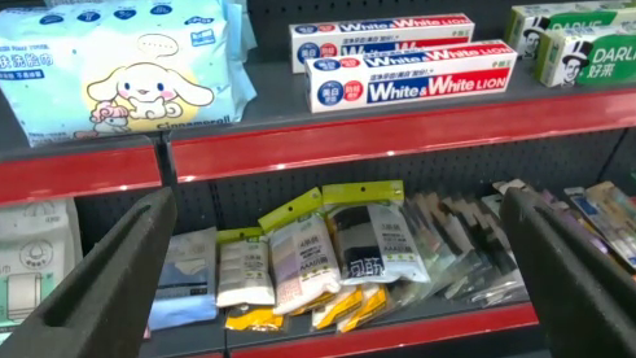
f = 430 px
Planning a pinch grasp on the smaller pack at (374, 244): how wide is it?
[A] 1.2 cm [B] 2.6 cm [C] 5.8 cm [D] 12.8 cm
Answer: [D]
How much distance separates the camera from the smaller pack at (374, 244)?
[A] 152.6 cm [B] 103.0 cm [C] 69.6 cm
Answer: [C]
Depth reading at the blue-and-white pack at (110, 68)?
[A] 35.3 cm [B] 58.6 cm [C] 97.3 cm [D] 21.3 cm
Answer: [A]
